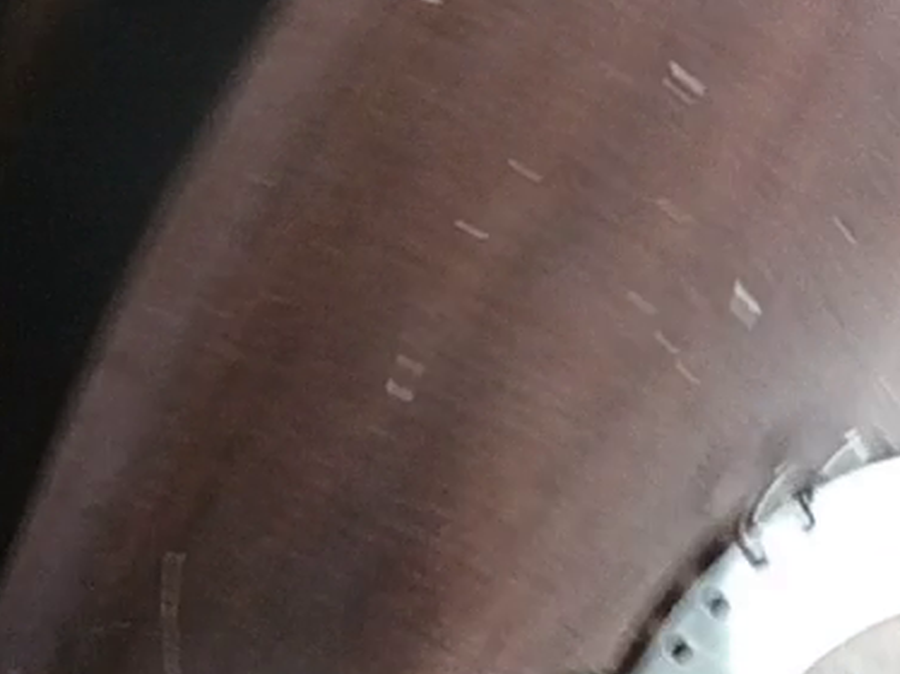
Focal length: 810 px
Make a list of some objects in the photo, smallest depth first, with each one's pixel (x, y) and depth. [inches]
metal ring: [857, 448]; 5.8 in
metal ring: [788, 485]; 5.8 in

